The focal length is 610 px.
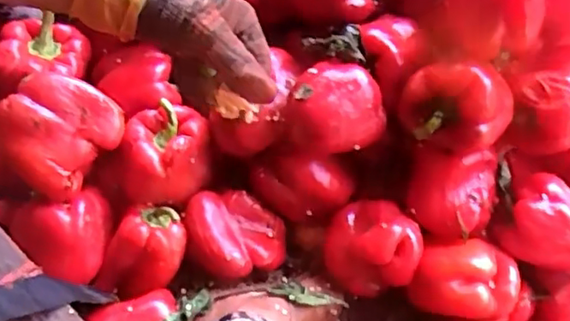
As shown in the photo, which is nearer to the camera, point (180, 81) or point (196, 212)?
point (196, 212)

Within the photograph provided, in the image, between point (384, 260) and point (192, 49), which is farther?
point (384, 260)

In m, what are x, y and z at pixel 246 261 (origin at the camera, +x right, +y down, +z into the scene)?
(-0.037, 0.098, 0.608)

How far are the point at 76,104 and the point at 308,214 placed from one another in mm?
255

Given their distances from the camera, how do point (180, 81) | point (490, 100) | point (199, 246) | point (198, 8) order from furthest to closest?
point (180, 81)
point (199, 246)
point (490, 100)
point (198, 8)

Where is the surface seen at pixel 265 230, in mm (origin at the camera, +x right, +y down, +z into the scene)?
(-19, 71, 634)

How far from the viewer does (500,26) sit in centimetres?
53.7

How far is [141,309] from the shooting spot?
578mm

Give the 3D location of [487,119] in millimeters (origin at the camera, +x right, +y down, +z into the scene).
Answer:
(180, -37, 541)

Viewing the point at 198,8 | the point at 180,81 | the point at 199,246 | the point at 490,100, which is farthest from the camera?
the point at 180,81

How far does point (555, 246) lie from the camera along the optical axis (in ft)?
1.88

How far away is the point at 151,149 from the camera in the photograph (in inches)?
23.30

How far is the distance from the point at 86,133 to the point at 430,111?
32.4 centimetres

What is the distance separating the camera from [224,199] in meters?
0.63

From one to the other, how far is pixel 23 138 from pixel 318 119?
0.27 metres

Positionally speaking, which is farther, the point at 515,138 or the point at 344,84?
the point at 515,138

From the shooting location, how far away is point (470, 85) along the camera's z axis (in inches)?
20.91

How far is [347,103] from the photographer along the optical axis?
1.802 feet

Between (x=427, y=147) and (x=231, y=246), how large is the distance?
0.21 meters

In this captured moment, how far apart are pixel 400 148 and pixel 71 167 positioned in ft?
1.08

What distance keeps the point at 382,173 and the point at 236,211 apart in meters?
0.17

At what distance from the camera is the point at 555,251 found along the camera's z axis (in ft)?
1.89

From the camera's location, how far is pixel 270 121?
0.61 meters
